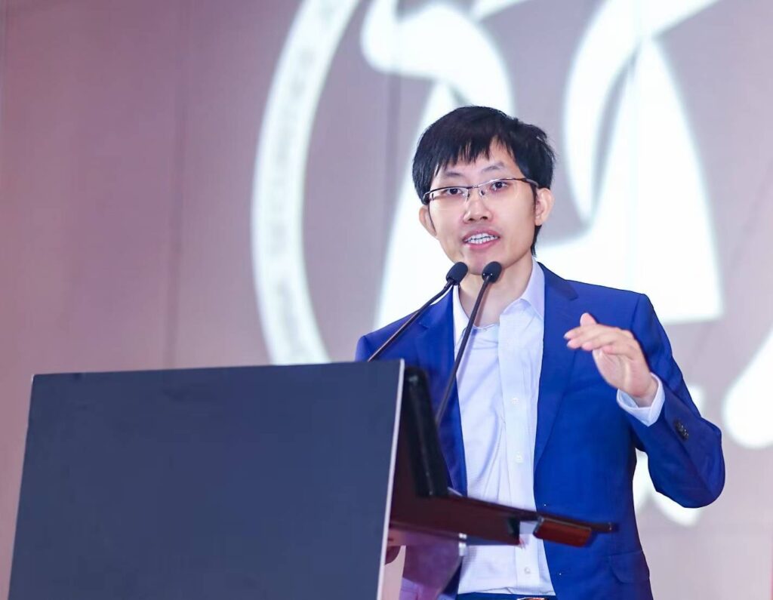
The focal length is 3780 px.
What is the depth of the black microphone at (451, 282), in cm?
464.3
